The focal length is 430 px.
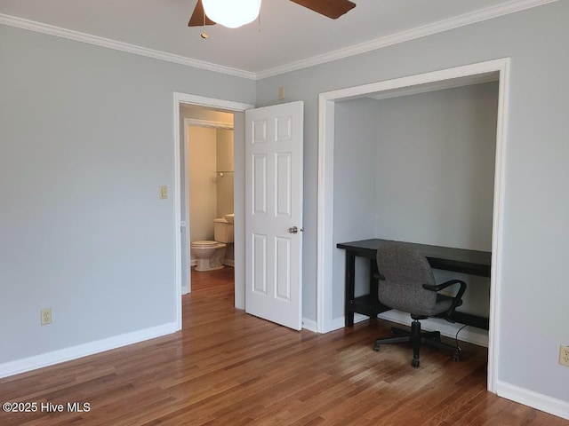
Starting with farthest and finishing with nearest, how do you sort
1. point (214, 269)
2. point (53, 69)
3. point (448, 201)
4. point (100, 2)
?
point (214, 269)
point (448, 201)
point (53, 69)
point (100, 2)

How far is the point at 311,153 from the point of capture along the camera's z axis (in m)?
3.84

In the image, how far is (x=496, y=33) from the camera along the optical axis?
8.77 feet

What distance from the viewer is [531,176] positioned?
2562 mm

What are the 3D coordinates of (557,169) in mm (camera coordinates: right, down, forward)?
(1557, -251, 2465)

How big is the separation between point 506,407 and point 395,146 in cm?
239

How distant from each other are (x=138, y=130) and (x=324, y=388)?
95.7 inches

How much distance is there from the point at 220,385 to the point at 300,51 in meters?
2.63

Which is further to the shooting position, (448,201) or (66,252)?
(448,201)

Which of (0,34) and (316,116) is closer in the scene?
(0,34)

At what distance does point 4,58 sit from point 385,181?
10.6 ft

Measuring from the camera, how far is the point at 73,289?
3252 mm

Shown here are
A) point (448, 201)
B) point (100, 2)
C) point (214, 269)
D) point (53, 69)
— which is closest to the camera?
point (100, 2)

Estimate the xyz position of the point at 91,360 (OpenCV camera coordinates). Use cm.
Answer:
(-145, 111, 325)

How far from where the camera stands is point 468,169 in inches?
143

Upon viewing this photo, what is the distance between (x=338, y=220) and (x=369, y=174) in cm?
64

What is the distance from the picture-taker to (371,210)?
4285mm

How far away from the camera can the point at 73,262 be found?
3236mm

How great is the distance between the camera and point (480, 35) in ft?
9.00

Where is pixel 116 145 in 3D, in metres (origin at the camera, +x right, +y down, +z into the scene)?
(-1.32, -0.53, 3.42)

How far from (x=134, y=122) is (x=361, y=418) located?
273 centimetres

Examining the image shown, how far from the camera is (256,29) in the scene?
305 cm
